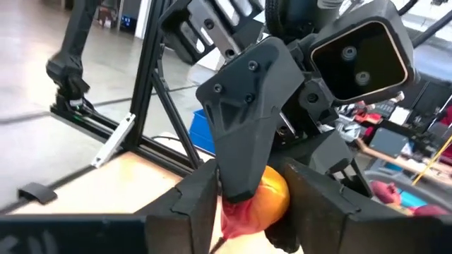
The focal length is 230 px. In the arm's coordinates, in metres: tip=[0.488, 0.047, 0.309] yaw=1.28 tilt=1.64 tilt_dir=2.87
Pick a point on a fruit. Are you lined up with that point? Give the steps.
Fruit: pixel (258, 203)
Going straight down, the gripper lands at: (249, 165)
Gap right in the picture ≈ 0.004 m
Gap up in the picture ≈ -0.023 m
Picture right, in the arm's axes = (cos(yaw), sin(yaw)) = (cos(1.28), sin(1.28)) = (0.287, 0.958)
Picture up, in the arm's axes = (-sin(yaw), cos(yaw)) = (-0.958, 0.287)
Move = gap right * picture right + gap up * picture up = 0.004 * (0.287, 0.958) + (-0.023) * (-0.958, 0.287) = (0.023, -0.003) m
New position = tip + move = (0.488, 0.047) + (0.023, -0.003) = (0.511, 0.044) m
Length of the move = sqrt(0.023^2 + (-0.003)^2) = 0.023 m
Lined up (within 0.02 m)? 0.023 >= 0.02, so no
